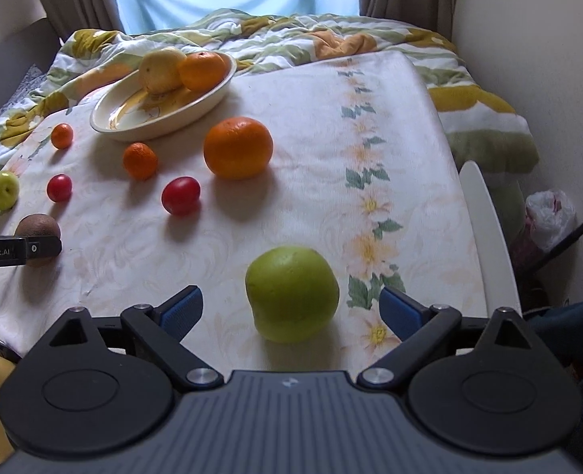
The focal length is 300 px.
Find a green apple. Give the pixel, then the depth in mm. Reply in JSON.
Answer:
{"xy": [292, 293], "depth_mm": 137}

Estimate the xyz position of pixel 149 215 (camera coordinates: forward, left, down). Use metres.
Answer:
(0.234, 0.120, -0.017)

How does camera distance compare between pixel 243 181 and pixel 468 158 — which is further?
pixel 468 158

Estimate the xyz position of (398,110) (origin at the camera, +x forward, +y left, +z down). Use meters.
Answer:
(0.282, -0.114, -0.132)

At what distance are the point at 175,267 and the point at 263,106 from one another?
0.204 m

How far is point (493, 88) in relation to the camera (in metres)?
0.756

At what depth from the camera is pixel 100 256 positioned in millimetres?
213

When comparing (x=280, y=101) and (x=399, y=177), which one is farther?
(x=280, y=101)

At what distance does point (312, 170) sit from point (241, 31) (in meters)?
1.041

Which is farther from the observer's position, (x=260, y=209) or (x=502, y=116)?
(x=502, y=116)

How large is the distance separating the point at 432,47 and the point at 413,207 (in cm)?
89.3

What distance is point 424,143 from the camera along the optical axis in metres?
0.245

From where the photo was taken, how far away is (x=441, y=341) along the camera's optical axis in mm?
70

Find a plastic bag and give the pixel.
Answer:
[549,217]

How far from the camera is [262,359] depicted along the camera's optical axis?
6.49 inches

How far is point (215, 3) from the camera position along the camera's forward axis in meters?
1.169

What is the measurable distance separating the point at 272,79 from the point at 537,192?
0.660 metres

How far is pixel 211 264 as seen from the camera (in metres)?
0.204

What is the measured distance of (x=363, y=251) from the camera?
0.199 meters
